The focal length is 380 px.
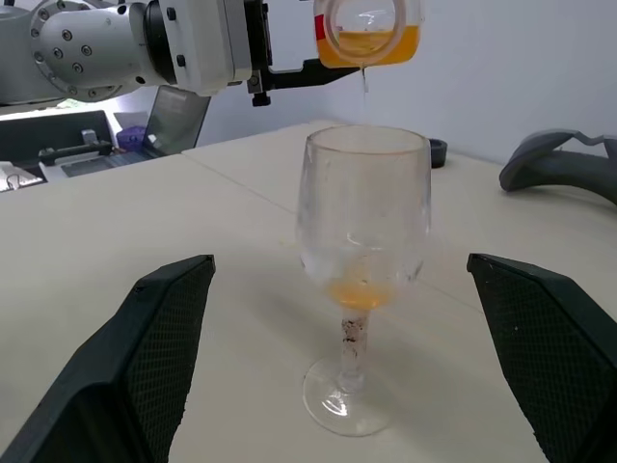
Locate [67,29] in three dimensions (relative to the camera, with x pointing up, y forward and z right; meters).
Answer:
(0.120, 0.221, -0.139)

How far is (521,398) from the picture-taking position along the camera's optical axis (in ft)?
0.261

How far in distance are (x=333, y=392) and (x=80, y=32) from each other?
0.913ft

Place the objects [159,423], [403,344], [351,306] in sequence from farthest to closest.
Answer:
[403,344] → [351,306] → [159,423]

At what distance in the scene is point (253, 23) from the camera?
204mm

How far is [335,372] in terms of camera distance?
279 millimetres

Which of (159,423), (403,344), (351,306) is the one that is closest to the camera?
(159,423)

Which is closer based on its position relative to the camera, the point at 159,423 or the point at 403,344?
the point at 159,423

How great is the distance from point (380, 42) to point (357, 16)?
17mm

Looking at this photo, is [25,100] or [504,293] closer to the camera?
[504,293]

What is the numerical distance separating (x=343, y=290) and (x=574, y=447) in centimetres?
12.7

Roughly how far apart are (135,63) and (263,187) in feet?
1.197

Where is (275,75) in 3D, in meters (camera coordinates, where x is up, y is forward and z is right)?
(0.099, 0.239, -0.018)

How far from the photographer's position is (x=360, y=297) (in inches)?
7.44

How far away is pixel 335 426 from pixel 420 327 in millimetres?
117

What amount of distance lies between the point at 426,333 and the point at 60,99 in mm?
316

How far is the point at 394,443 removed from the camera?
23.3cm

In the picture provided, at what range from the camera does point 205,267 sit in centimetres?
9.8

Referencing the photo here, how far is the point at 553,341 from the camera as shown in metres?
0.069

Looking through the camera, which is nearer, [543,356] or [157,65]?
[543,356]

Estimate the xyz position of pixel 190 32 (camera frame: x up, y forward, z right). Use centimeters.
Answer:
(10.2, 19.2, -5.8)

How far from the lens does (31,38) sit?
0.730 feet

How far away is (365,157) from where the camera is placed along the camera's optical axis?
15.8 centimetres
